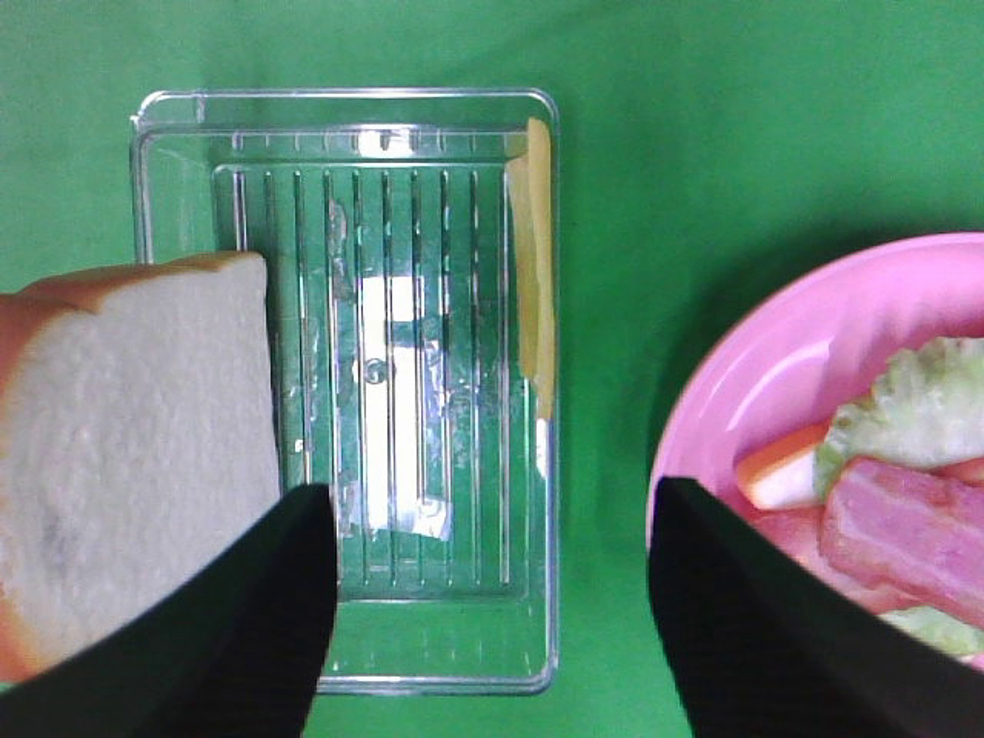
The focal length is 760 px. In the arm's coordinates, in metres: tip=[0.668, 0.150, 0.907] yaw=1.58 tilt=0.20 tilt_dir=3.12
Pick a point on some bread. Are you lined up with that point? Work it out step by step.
Bread: at (122, 448)
Where the gripper would land: (478, 347)
Gap right in the picture ≈ -0.093 m
Gap up in the picture ≈ -0.011 m
Picture right, in the arm's axes = (cos(yaw), sin(yaw)) = (cos(1.58), sin(1.58)) = (-0.009, 1.000)
Picture up, in the arm's axes = (-sin(yaw), cos(yaw)) = (-1.000, -0.009)
Move = gap right × picture right + gap up × picture up = -0.093 × (-0.009, 1.000) + (-0.011) × (-1.000, -0.009) = (0.012, -0.093) m
Target = tip + move = (0.668, 0.150) + (0.012, -0.093) = (0.680, 0.057) m
Distance to move = √(0.012² + (-0.093)²) = 0.094 m
Lined up (within 0.02 m)? 0.094 ≥ 0.02, so no
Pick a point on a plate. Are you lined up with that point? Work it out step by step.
Plate: at (724, 402)
Where the gripper would land: (478, 347)
Gap right in the picture ≈ 0.090 m
Gap up in the picture ≈ -0.017 m
Picture right, in the arm's axes = (cos(yaw), sin(yaw)) = (cos(1.58), sin(1.58)) = (-0.009, 1.000)
Picture up, in the arm's axes = (-sin(yaw), cos(yaw)) = (-1.000, -0.009)
Move = gap right × picture right + gap up × picture up = 0.090 × (-0.009, 1.000) + (-0.017) × (-1.000, -0.009) = (0.016, 0.090) m
Target = tip + move = (0.668, 0.150) + (0.016, 0.090) = (0.684, 0.240) m
Distance to move = √(0.016² + 0.090²) = 0.091 m
Lined up (within 0.02 m)? 0.091 ≥ 0.02, so no
